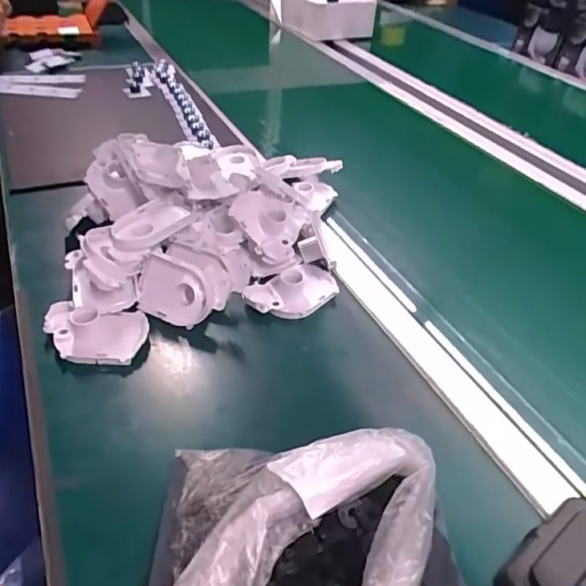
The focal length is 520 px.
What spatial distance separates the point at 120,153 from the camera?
24.05 inches

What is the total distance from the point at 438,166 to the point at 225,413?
0.955 metres

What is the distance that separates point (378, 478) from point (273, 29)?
1420 millimetres

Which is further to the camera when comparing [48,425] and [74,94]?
[74,94]

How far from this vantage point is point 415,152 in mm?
1222

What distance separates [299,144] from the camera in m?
1.236

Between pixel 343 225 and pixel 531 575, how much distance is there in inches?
21.00

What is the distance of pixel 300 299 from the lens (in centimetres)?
56.3

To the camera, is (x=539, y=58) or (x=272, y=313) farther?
(x=539, y=58)

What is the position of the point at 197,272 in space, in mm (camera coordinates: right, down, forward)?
(-96, -21, 522)

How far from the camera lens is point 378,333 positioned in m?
0.528

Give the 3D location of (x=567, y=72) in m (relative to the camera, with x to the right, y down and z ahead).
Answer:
(0.662, -0.533, 1.255)

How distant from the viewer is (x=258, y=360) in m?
0.523

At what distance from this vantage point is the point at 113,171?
2.065ft

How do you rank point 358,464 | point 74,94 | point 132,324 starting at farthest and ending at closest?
point 74,94, point 132,324, point 358,464

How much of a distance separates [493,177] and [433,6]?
0.757 meters

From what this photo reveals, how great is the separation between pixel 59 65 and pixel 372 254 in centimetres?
78.5

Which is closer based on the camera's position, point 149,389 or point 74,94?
point 149,389

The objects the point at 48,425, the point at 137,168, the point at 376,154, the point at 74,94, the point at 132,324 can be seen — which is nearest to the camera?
the point at 48,425

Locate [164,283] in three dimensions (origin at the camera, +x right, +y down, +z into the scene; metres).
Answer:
(-0.135, -0.010, 0.545)

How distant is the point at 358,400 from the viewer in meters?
0.484

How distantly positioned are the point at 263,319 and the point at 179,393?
0.125 metres

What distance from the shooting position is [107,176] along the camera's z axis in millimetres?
625
